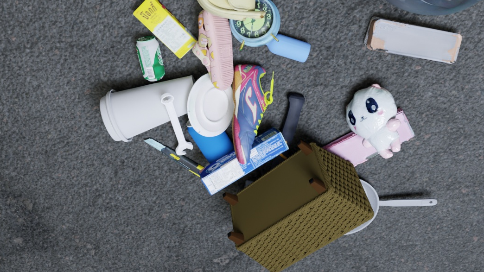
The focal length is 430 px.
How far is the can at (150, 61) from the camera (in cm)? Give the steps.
Opposite edges: (145, 36), (156, 81)
Physical span ≈ 11.0 cm
Span in pixels = √((156 − 145)² + (81 − 36)²) = 46 px
Distance from the camera = focal length × physical span / span in pixels = 430 × 11.0 / 46 = 102.8 cm
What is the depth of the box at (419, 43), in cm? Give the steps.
Opposite edges: (366, 32), (459, 50)
Physical span ≈ 22.2 cm
Span in pixels = √((459 − 366)² + (50 − 32)²) = 95 px
Distance from the camera = focal length × physical span / span in pixels = 430 × 22.2 / 95 = 100.5 cm
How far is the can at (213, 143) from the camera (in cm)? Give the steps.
Opposite edges: (188, 121), (215, 161)
Physical span ≈ 12.5 cm
Span in pixels = √((215 − 188)² + (161 − 121)²) = 48 px
Distance from the camera = focal length × physical span / span in pixels = 430 × 12.5 / 48 = 112.0 cm
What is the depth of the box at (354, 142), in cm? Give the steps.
Opposite edges: (326, 150), (403, 111)
Physical span ≈ 22.8 cm
Span in pixels = √((403 − 326)² + (150 − 111)²) = 86 px
Distance from the camera = focal length × physical span / span in pixels = 430 × 22.8 / 86 = 114.0 cm
